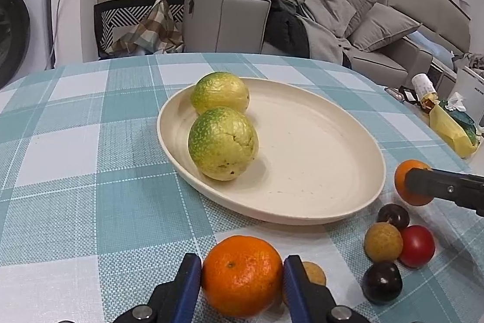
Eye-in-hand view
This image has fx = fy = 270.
**Question:** Before I do anything, I need to know how wide the big green-yellow fruit at [223, 139] is.
[a] 0.10 meters [b] 0.05 meters
**Answer:** b

**Question:** What's the range from the camera to the big green-yellow fruit at [223, 139]?
[a] 0.13 meters [b] 0.19 meters
**Answer:** b

**Question:** Could you tell me how far apart the red tomato at [419, 244] and the big green-yellow fruit at [223, 139] really are?
[a] 0.30 meters [b] 0.11 meters [c] 0.06 meters [d] 0.18 meters
**Answer:** d

**Question:** What's the z-distance of the red tomato at [419, 244] from the camera?
[a] 0.11 meters [b] 0.18 meters [c] 0.54 meters [d] 0.31 meters
**Answer:** b

